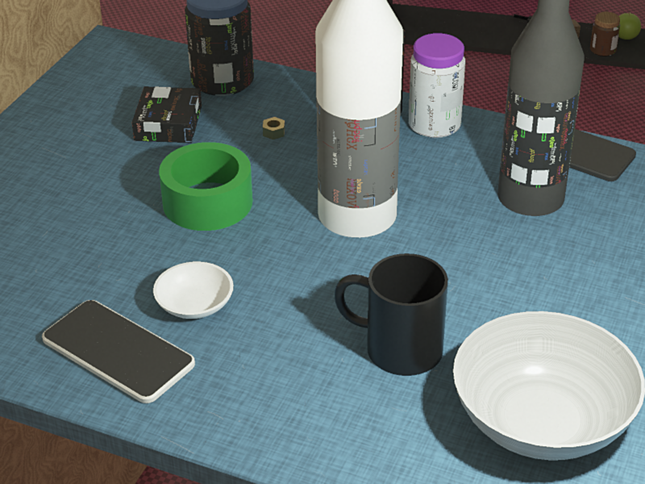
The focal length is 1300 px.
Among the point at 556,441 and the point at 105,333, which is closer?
the point at 556,441

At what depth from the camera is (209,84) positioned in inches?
64.01

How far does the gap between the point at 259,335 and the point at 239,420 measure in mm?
115

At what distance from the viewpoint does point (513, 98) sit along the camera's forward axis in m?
1.371

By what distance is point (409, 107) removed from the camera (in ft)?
5.121

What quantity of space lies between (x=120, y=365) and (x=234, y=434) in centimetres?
14.1

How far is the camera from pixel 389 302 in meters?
1.202

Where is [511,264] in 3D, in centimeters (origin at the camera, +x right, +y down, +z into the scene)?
(20.2, 2.4, 138.4)

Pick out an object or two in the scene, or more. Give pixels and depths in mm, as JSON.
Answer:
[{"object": "phone", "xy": [118, 351], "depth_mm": 1275}, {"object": "box", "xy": [167, 114], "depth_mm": 1559}]

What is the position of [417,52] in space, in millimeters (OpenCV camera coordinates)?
(110, -220, 1505)

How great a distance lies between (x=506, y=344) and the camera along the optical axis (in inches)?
48.90

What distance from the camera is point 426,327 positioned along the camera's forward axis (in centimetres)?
122.0

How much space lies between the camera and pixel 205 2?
1572 millimetres

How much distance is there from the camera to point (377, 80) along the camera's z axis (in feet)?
4.254

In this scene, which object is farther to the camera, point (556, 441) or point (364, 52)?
point (364, 52)

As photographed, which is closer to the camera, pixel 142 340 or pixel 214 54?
pixel 142 340

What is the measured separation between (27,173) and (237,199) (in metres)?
0.270

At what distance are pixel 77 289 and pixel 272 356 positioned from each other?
231 millimetres
